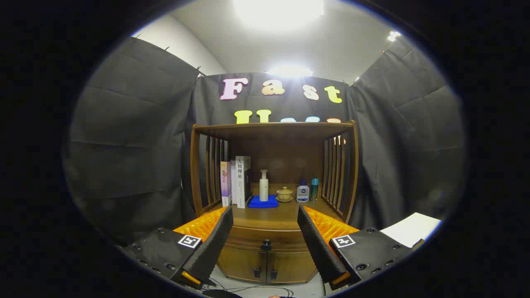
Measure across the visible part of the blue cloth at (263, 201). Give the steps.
Real size ≈ 12.5 cm
Edge pixels: (250, 202), (277, 200)
Size in the image = sqrt((277 - 250)^2 + (202 - 200)^2) = 27 px
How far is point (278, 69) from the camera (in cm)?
197.8
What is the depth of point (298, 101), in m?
1.148
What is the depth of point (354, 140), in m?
0.386
